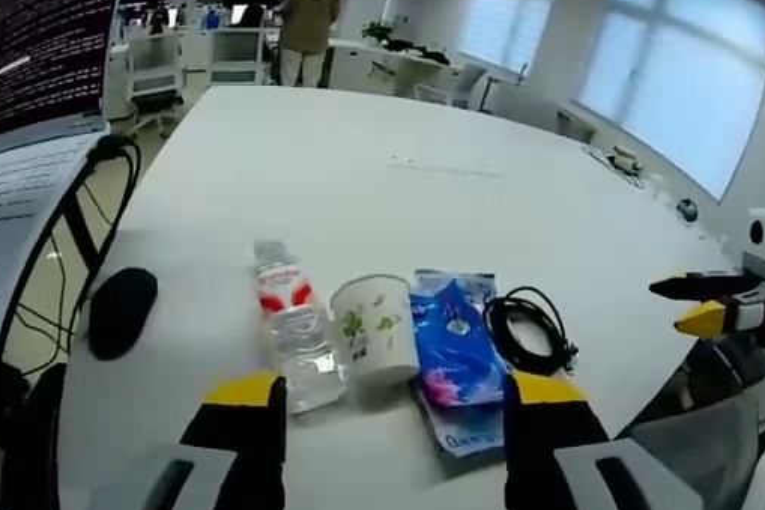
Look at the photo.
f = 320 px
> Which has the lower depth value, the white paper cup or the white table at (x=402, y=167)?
The white paper cup
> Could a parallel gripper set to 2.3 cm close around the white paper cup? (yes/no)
No
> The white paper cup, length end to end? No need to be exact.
9 cm
